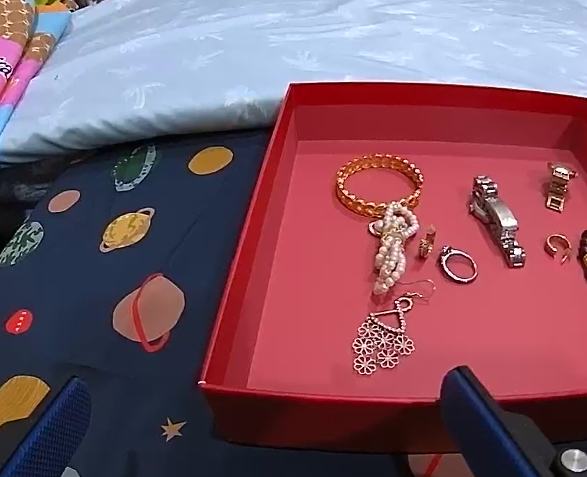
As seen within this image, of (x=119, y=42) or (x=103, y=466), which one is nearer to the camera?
(x=103, y=466)

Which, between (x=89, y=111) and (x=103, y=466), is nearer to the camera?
(x=103, y=466)

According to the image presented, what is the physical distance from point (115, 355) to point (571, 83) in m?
0.431

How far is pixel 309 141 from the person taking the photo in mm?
323

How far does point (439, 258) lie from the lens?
0.224 m

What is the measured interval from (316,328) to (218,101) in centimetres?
20.7

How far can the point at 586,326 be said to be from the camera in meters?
0.180

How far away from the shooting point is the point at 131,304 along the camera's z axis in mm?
221

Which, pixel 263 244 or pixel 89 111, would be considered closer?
pixel 263 244

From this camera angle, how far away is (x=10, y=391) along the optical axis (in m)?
0.179

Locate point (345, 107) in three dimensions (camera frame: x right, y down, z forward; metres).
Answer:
(0.039, -0.097, 0.305)

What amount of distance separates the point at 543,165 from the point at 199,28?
1.376 ft

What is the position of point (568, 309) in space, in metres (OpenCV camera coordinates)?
(0.145, 0.036, 0.189)

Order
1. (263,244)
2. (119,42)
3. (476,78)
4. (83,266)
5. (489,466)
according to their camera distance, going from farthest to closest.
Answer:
(119,42), (476,78), (83,266), (263,244), (489,466)

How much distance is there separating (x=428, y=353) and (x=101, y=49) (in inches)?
20.65

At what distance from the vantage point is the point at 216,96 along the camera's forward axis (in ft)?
1.065

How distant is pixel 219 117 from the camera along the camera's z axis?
32.5cm

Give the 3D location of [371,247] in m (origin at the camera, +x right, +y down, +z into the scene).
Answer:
(0.044, 0.005, 0.236)

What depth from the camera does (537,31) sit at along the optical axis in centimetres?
46.2

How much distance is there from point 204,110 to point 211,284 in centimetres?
16.1

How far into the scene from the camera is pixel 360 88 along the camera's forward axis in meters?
0.295

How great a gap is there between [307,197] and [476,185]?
10.9 centimetres

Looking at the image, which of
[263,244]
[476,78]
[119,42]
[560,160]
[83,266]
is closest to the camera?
[263,244]
